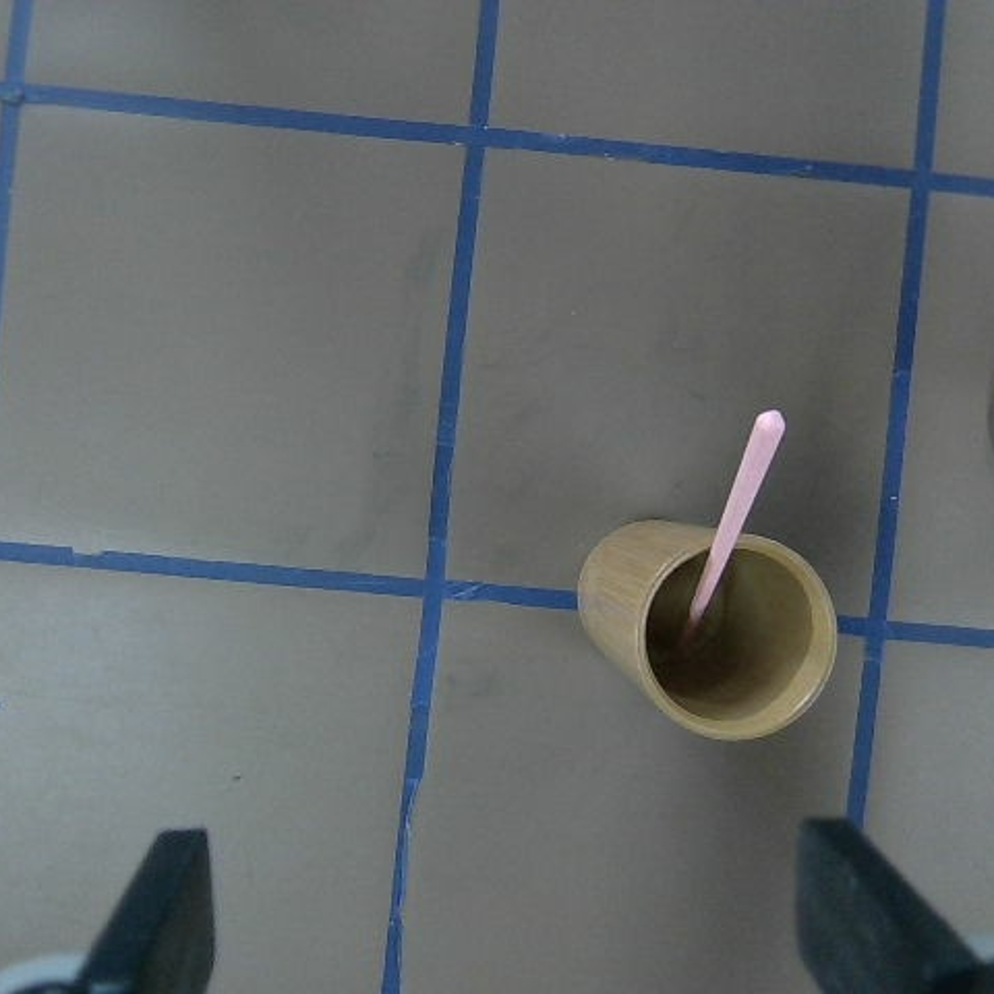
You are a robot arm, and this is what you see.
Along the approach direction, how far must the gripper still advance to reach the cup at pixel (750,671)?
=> 271 mm
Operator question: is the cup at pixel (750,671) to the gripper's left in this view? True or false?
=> false
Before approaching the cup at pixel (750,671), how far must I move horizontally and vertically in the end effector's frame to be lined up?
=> right 131 mm, down 48 mm
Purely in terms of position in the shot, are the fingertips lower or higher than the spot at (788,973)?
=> higher
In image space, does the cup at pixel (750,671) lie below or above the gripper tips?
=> above
